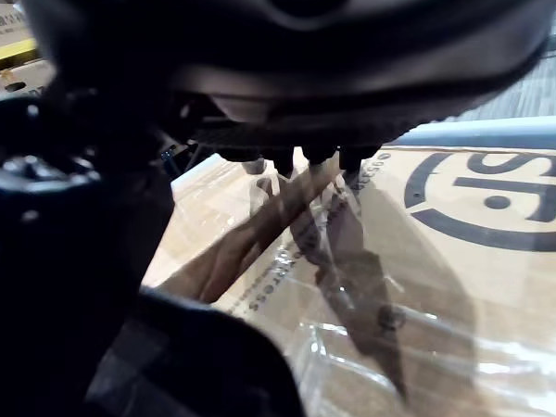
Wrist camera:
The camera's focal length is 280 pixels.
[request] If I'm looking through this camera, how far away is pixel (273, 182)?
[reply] 17.8 cm
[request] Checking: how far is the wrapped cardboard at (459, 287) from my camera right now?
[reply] 10.4 cm
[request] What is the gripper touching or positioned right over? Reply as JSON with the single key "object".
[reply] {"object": "cardboard box"}
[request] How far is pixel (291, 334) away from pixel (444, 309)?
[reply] 5.7 cm
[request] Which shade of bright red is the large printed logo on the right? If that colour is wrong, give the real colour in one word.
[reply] Black
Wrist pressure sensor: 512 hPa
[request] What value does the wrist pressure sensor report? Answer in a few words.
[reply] 512 hPa
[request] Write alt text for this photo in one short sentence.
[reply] A black robot gripper hovers close over a cardboard box covered in shiny clear plastic.
